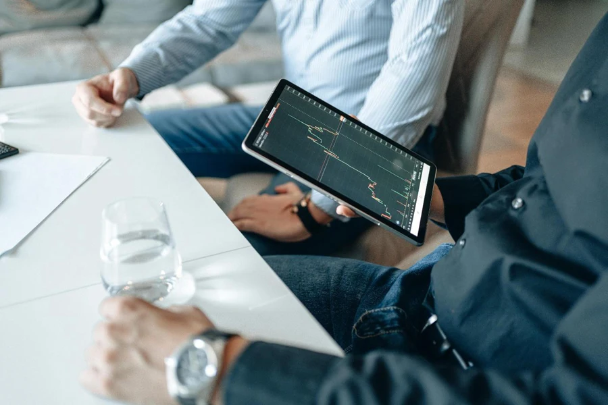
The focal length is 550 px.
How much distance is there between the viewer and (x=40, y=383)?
50cm

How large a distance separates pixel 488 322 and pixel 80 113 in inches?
31.3

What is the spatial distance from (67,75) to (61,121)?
4.60 feet

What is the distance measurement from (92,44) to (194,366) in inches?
91.1

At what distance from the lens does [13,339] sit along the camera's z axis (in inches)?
21.6

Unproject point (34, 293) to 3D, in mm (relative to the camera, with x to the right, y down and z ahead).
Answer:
(-301, 102, 609)

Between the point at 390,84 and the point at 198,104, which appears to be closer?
the point at 390,84

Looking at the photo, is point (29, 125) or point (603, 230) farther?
point (29, 125)

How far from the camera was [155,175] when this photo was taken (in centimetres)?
85

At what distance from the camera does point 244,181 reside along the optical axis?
140 cm

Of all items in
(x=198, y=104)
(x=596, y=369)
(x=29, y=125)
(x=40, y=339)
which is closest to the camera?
(x=596, y=369)

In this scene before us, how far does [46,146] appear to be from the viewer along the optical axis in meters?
0.93

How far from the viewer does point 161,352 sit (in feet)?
1.66

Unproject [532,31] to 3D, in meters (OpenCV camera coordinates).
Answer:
(1.85, -1.39, 4.43)

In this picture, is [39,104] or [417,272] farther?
[39,104]

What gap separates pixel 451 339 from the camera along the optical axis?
0.68 m

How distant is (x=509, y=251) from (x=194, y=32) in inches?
41.1

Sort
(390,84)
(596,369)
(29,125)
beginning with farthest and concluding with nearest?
(390,84) > (29,125) > (596,369)

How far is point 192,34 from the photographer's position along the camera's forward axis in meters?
1.38

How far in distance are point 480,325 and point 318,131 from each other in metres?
0.34

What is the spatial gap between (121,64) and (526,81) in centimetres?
279

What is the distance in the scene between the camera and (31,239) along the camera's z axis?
0.70m

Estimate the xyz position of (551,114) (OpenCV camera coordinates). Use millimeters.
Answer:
(338, -120, 743)
